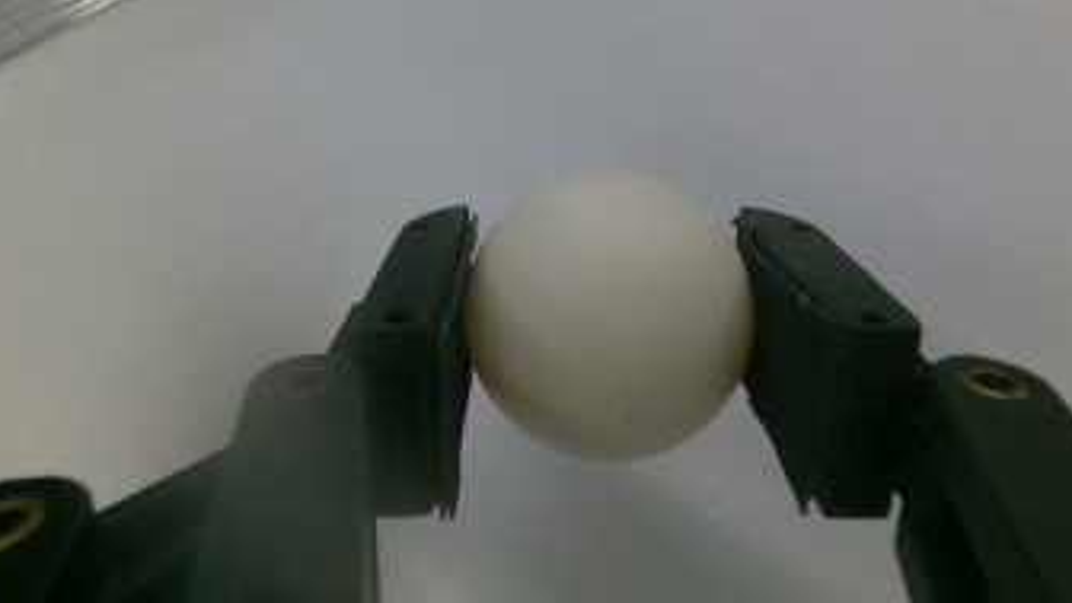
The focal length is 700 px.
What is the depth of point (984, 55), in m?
0.224
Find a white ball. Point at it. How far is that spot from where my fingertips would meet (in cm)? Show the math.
Where the fingertips would meet: pixel (596, 259), depth ~ 11.2 cm
White ball: pixel (610, 307), depth ~ 8.0 cm
Ahead = object depth - fingertip depth = 8.0 - 11.2 = -3.2 cm
Right of the fingertips ~ -0.1 cm
Down from the fingertips ~ 0.4 cm
Straight-line distance = sqrt(ahead**2 + right**2 + down**2) = sqrt((-3.2)**2 + (-0.1)**2 + 0.4**2) = 3.2 cm
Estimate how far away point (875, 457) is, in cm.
7.3
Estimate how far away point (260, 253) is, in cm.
19.5
